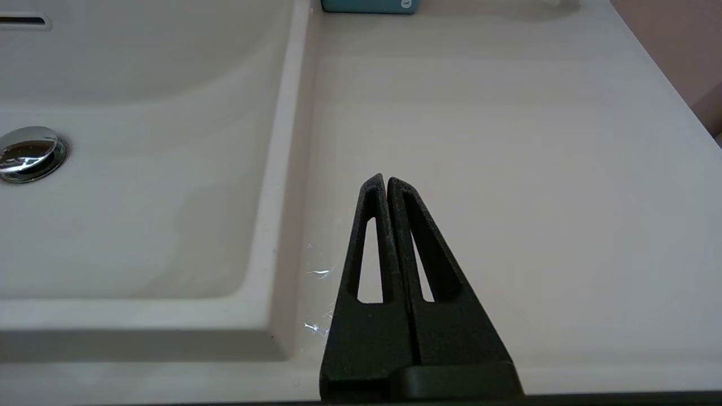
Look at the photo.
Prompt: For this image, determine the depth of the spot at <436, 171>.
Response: ~31.7 cm.

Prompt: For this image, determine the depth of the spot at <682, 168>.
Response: ~31.9 cm.

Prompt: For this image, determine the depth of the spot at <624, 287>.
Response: ~26.3 cm.

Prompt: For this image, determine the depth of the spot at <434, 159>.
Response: ~32.5 cm.

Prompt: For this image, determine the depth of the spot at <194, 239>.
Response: ~31.6 cm.

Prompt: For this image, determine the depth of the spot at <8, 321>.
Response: ~18.4 cm.

